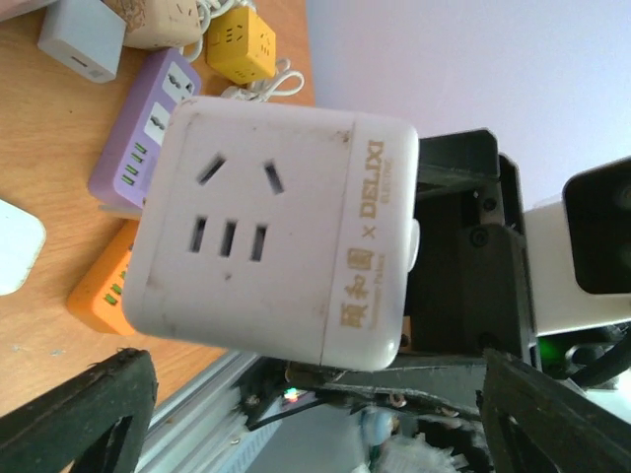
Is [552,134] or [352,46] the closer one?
[552,134]

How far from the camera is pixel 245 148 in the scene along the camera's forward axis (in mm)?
84

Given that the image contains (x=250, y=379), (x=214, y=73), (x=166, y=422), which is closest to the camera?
(x=166, y=422)

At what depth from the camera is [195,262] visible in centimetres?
7.9

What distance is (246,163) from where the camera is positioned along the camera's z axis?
83mm

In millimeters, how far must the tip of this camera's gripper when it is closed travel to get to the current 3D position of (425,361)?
42

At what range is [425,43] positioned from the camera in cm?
68.0

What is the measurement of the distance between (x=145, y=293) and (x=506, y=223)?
142mm

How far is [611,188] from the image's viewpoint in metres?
0.13

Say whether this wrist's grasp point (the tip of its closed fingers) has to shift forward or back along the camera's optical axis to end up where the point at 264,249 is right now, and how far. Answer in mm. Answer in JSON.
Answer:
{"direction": "back", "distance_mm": 17}

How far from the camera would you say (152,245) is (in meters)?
0.08

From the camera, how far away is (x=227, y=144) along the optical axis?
0.277 ft

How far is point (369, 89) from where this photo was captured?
73.2 cm

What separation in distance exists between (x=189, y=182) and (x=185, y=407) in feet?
1.29

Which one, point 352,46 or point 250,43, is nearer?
point 250,43

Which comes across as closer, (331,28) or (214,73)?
(214,73)

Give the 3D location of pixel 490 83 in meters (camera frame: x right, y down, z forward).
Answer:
(0.305, -0.258, 0.655)

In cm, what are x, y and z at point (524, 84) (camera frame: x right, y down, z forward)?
(35.3, -24.9, 63.7)

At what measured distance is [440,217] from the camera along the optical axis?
0.17 metres

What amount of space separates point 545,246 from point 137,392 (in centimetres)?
14.8

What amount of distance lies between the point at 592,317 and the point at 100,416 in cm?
14.9

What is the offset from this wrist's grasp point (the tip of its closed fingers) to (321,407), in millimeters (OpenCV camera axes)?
(17, 289, 618)

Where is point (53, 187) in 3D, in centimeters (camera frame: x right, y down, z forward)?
(-19.4, -3.5, 28.7)

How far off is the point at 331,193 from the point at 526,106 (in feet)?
2.29

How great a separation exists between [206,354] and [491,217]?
371mm

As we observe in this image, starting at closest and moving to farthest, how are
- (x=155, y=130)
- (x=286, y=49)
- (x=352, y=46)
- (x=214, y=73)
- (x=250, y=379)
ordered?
(x=155, y=130), (x=214, y=73), (x=250, y=379), (x=286, y=49), (x=352, y=46)

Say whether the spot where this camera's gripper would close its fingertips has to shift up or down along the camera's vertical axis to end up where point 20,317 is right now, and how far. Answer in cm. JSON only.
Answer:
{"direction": "down", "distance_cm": 2.5}
